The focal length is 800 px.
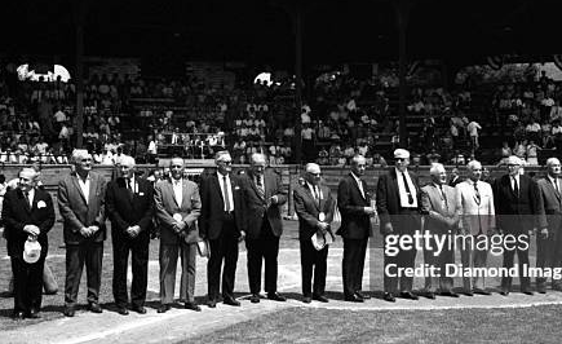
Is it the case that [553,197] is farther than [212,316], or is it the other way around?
[553,197]

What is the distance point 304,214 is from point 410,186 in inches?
56.9

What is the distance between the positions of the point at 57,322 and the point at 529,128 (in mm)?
20052

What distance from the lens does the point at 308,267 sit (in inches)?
398

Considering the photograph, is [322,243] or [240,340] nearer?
[240,340]

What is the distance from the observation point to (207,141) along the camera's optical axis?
2556 centimetres

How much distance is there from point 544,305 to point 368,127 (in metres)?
18.4

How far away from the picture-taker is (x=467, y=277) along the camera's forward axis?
1079 cm

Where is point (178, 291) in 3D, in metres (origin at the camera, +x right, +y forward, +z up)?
(-1.41, 11.07, -1.65)

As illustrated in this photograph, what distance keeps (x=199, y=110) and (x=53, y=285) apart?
18.4 meters

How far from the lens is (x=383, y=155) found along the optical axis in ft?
88.2

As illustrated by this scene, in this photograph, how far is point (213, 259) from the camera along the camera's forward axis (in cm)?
982

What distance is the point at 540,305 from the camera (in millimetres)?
9698

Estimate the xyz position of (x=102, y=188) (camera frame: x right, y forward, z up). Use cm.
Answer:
(-211, 952, -19)

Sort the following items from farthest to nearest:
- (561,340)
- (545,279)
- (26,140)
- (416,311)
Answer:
(26,140), (545,279), (416,311), (561,340)

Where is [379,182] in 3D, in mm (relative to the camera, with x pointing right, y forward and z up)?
(1268, 10318, -142)

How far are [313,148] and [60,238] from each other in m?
11.5

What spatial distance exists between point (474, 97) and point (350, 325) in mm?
22690

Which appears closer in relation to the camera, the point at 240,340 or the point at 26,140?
the point at 240,340

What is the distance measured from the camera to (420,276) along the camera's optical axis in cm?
1184

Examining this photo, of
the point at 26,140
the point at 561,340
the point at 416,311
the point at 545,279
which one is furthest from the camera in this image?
the point at 26,140

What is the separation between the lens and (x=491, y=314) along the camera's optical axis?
913 cm

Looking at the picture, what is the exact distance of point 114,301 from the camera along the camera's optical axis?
9999 millimetres
